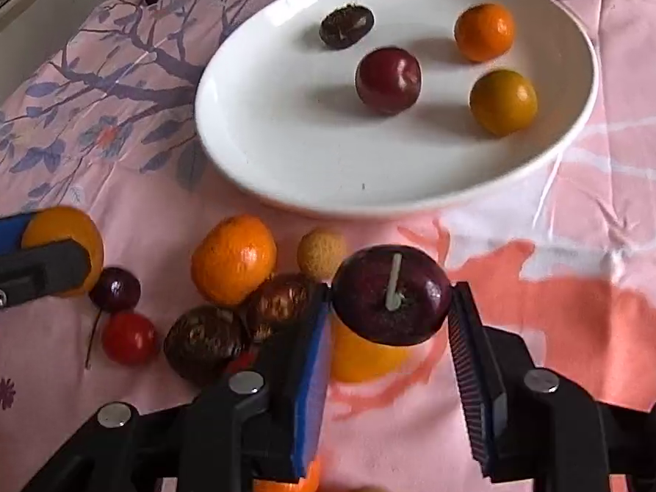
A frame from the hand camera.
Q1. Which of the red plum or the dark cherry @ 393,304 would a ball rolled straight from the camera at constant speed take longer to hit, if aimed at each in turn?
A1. the red plum

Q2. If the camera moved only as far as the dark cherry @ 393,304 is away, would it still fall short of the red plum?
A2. yes

